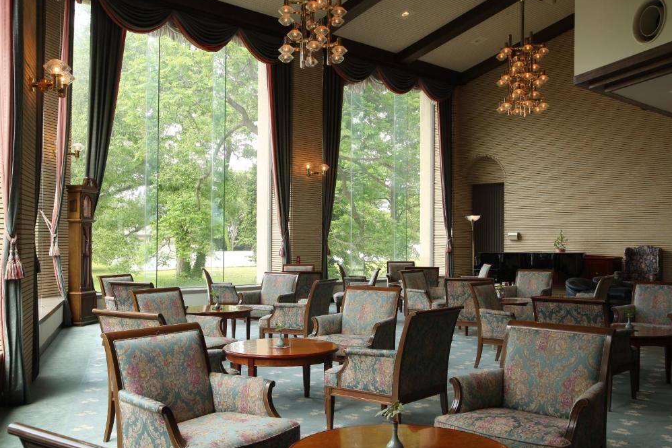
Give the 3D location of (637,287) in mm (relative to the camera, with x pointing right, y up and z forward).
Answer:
(3585, -753, 7171)

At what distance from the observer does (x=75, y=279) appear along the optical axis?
9192mm

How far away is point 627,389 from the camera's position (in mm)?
5744

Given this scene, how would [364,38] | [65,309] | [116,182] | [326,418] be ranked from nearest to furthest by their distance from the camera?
[326,418] → [65,309] → [116,182] → [364,38]

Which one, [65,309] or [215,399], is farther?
[65,309]

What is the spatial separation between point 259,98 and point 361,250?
14.7ft

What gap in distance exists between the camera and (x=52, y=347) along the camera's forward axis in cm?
754

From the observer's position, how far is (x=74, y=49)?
34.6 ft

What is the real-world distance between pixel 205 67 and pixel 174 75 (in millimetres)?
667

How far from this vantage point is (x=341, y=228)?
1431cm

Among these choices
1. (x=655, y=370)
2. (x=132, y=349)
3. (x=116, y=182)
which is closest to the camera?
(x=132, y=349)

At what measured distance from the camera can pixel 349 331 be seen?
5.84 meters

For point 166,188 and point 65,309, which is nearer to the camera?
point 65,309

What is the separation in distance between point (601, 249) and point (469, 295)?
23.7 feet

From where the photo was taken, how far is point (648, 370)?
670cm

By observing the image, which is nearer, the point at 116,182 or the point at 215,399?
the point at 215,399

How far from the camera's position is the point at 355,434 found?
2.73m

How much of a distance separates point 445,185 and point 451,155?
2.92ft

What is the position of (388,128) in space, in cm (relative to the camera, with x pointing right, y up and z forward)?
(134, 243, 1525)

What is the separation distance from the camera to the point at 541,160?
578 inches

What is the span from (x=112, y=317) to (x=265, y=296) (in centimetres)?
433

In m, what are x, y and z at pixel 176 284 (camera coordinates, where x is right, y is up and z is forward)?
(-2.98, -1.14, 11.25)

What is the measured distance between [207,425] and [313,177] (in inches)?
376
